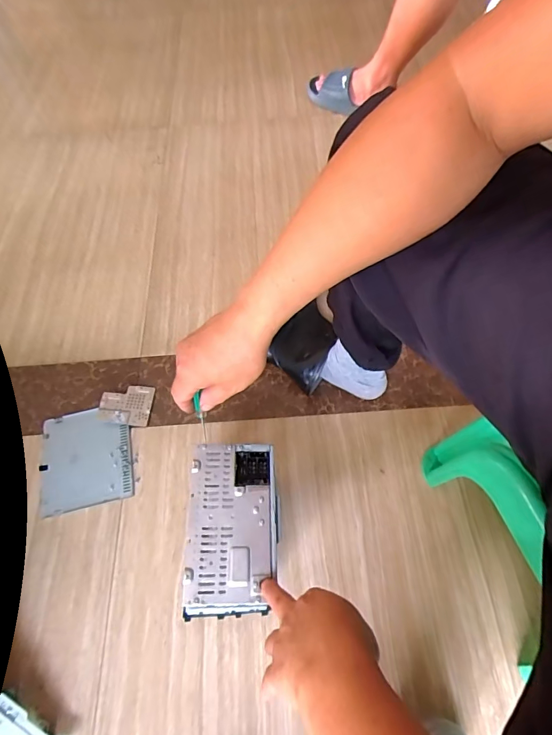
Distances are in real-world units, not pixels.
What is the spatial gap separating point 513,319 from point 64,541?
700 millimetres

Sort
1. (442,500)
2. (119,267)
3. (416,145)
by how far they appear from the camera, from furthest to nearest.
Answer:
(119,267) → (442,500) → (416,145)

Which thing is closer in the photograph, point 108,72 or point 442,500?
point 442,500

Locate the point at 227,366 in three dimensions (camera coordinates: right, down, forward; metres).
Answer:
(-0.044, -0.001, 0.365)

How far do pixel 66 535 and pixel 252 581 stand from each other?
379 mm

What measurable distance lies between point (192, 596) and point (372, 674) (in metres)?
0.235

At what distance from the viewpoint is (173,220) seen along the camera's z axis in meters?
0.970

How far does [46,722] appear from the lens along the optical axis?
0.542 meters

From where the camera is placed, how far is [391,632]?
22.69 inches

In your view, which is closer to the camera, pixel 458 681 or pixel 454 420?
pixel 458 681

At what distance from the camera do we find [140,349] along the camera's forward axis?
826mm

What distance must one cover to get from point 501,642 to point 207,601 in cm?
43.1

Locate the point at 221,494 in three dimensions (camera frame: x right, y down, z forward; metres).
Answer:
(-0.066, 0.152, 0.487)

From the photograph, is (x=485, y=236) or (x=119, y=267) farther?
(x=119, y=267)

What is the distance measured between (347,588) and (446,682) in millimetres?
165

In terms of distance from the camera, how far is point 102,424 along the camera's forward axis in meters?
0.737

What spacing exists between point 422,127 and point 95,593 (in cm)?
71.5

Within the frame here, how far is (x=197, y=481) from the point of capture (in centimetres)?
49.1

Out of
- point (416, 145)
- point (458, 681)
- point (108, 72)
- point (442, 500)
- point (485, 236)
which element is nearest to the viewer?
point (416, 145)

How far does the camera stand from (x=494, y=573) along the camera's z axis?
608 mm

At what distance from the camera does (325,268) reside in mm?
328

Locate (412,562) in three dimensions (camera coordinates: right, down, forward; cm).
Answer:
(21.0, 30.1, 62.5)

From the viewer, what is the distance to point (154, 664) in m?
0.572
